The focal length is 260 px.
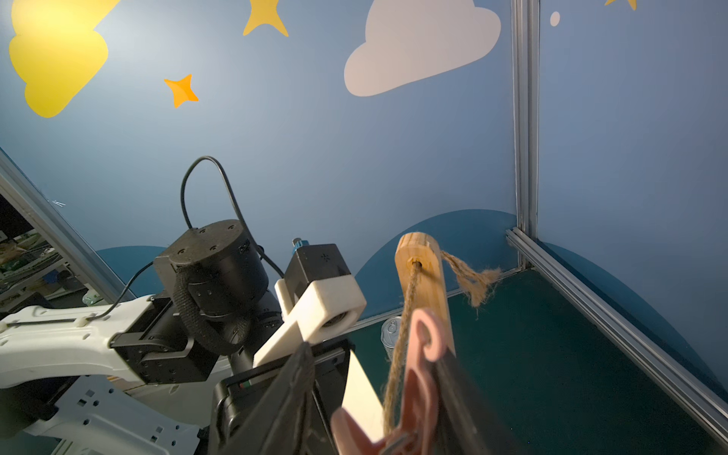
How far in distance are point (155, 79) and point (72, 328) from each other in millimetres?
389

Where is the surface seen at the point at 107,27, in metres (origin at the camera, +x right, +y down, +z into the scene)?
(-0.421, -0.282, 0.413)

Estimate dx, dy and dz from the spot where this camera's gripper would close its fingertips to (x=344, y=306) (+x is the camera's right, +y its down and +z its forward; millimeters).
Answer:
(-12, -4, 44)

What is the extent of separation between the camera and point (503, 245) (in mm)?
676

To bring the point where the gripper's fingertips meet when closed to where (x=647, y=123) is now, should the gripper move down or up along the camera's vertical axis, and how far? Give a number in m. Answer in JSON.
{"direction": "up", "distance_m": 0.161}

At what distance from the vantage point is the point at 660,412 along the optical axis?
0.390 meters

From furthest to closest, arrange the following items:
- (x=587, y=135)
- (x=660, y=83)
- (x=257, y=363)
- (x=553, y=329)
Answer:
1. (x=553, y=329)
2. (x=587, y=135)
3. (x=660, y=83)
4. (x=257, y=363)

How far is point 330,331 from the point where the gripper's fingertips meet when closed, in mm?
55

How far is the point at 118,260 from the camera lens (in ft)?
1.902

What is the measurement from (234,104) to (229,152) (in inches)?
3.52

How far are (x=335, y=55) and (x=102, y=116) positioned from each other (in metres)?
0.440

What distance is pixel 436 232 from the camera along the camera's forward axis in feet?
2.086

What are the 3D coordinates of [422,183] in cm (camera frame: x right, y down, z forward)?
(13.2, -6.4, 57.8)

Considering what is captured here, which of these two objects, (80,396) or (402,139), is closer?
(80,396)

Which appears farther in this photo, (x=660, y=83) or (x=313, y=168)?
(x=313, y=168)

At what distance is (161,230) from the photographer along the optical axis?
0.562m

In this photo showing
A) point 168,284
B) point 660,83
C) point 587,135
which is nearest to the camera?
point 168,284

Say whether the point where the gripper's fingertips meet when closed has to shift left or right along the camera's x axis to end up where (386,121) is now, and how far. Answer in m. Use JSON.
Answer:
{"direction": "right", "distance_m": 0.043}

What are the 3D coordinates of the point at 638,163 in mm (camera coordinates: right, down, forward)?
(391, -66, 361)

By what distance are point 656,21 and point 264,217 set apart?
669 millimetres

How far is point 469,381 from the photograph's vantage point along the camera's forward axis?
72 mm

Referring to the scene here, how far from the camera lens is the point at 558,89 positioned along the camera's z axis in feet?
1.488

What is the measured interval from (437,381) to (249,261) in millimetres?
171

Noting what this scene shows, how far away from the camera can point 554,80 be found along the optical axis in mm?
456

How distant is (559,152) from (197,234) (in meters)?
0.603

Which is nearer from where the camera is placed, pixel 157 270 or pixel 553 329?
pixel 157 270

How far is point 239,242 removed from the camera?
0.658 ft
